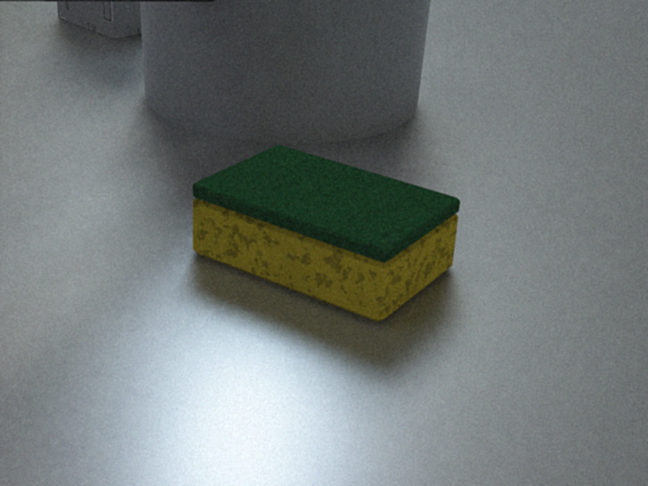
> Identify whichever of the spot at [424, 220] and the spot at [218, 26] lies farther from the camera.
spot at [218, 26]
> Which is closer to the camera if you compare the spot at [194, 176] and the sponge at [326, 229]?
sponge at [326, 229]
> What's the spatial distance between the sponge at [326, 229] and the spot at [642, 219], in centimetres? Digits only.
18.0
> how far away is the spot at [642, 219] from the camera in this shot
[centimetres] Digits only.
48.3
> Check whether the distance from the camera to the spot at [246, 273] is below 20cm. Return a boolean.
False
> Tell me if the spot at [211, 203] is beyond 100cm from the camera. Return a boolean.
False
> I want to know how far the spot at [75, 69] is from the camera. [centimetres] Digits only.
64.6
